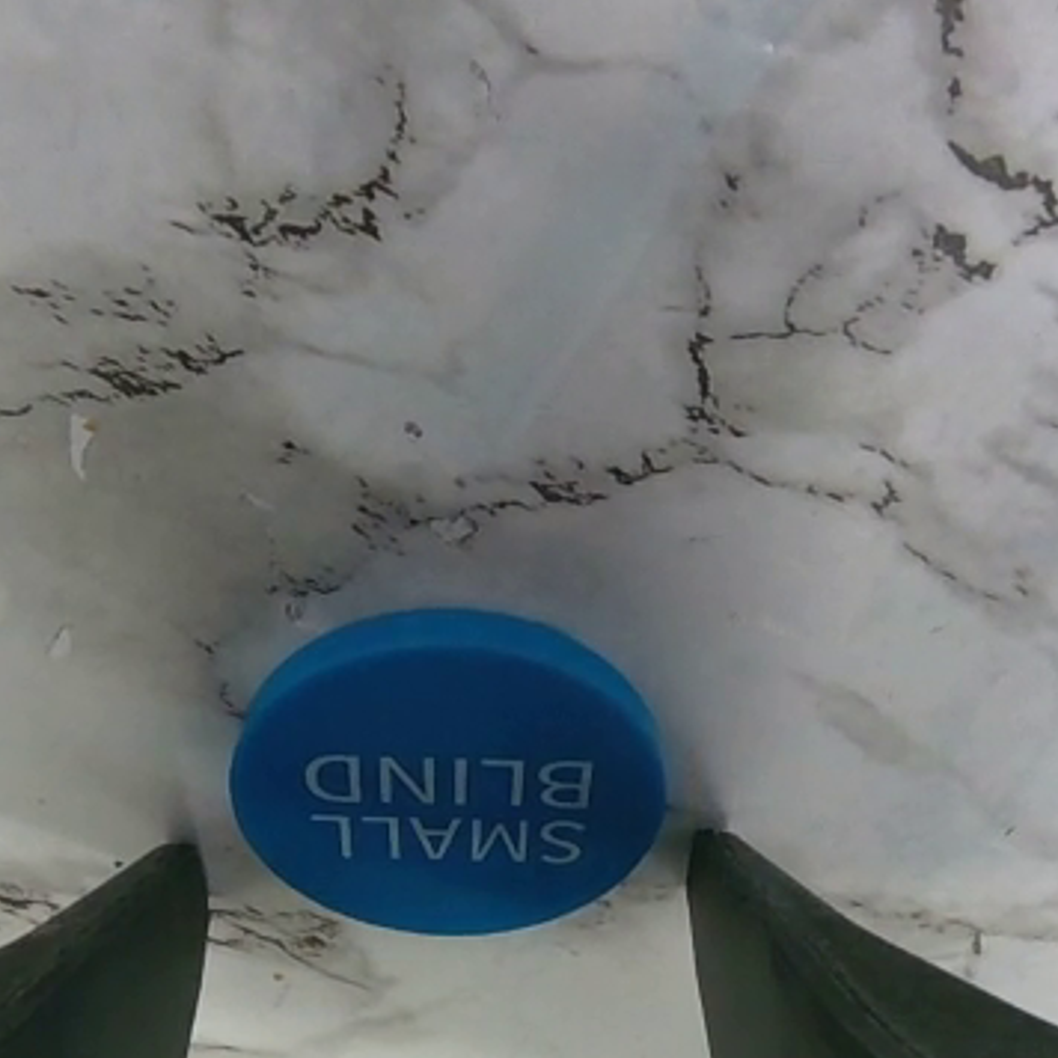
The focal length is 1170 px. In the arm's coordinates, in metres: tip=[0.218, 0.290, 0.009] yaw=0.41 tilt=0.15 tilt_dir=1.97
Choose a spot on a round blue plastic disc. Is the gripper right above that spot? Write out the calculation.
Round blue plastic disc: at (444, 771)
Going straight down, the gripper lands at: (447, 858)
Offset right in the image ≈ 0.000 m
Offset up in the image ≈ 0.021 m
Image right, in the arm's axes = (cos(yaw), sin(yaw)) = (cos(0.41), sin(0.41)) = (0.917, 0.399)
Image up, in the arm's axes = (-sin(yaw), cos(yaw)) = (-0.399, 0.917)
Move = offset right × image right + offset up × image up = 0.000 × (0.917, 0.399) + 0.021 × (-0.399, 0.917) = (-0.008, 0.019) m
Goal = tip + move = (0.218, 0.290) + (-0.008, 0.019) = (0.210, 0.309) m
Distance to move = √((-0.008)² + 0.019²) = 0.021 m
Lined up (within 0.02 m)? 0.021 ≥ 0.02, so no
